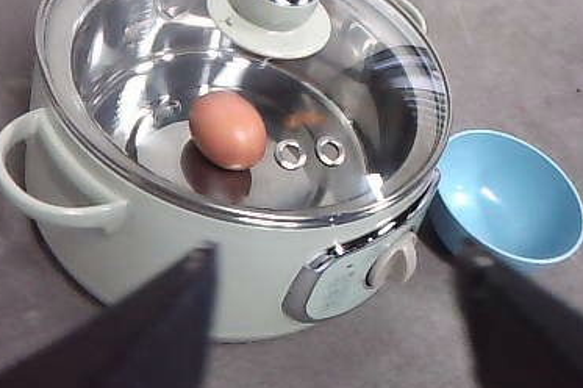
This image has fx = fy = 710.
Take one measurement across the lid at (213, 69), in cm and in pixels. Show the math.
Real size: about 24.1 cm
Edge pixels: (36, 25), (448, 128)
Apparent size = sqrt((448 - 36)^2 + (128 - 25)^2) = 425 px
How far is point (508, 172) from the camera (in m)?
0.560
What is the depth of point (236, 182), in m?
0.476
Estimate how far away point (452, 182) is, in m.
0.553
